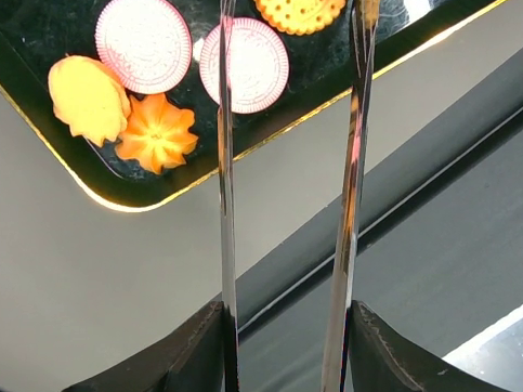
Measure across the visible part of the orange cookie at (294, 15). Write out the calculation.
Actual size ~ 3.6 cm
Opposite edges: (262, 15), (337, 15)
Apparent size = 337 - 262 = 75 px
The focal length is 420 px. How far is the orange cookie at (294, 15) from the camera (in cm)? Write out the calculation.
Distance = focal length * actual size / apparent size = 420 * 3.6 / 75 = 20.2 cm
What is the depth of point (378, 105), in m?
0.238
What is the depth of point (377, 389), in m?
0.101
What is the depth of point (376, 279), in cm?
28.8
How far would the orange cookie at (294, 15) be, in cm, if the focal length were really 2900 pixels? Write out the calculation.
Distance = focal length * actual size / apparent size = 2900 * 3.6 / 75 = 139.2 cm
